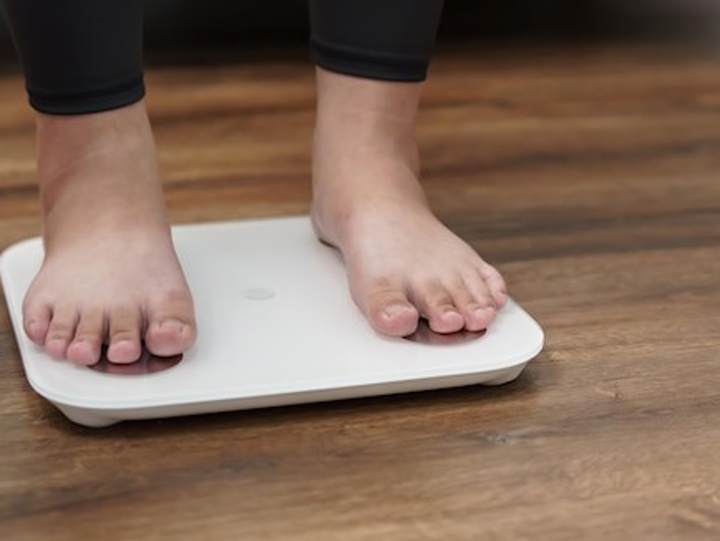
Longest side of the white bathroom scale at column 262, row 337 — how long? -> 29.0 cm
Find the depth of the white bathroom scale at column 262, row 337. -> 116.3 cm
